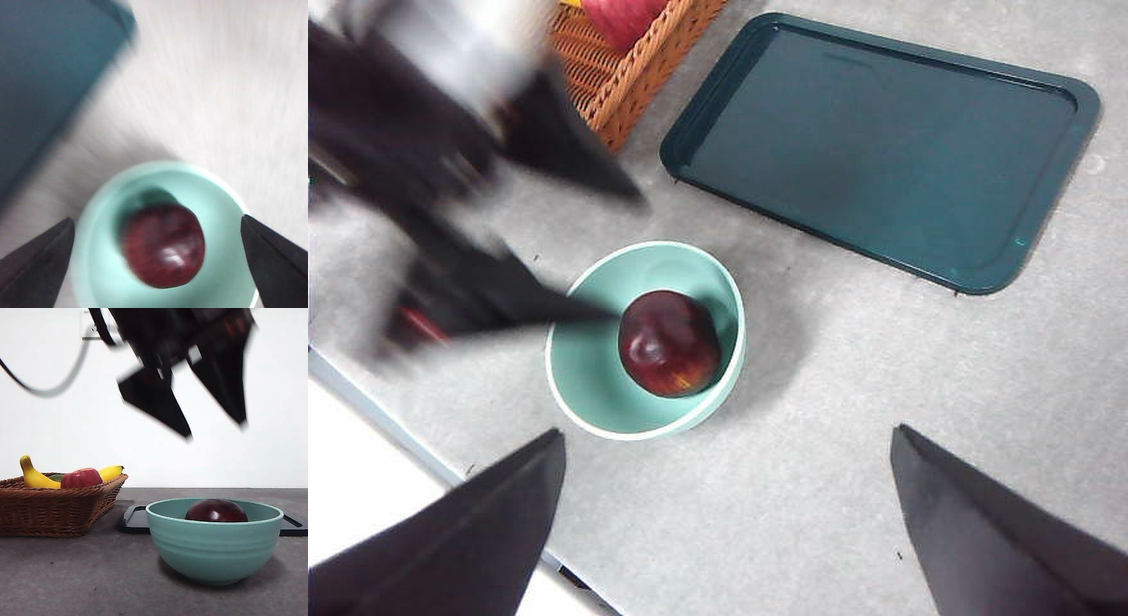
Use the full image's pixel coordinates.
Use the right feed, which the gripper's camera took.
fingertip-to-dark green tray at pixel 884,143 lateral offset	Right by 11 centimetres.
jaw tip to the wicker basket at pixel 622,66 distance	36 centimetres.
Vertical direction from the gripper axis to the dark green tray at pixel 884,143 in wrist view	Up.
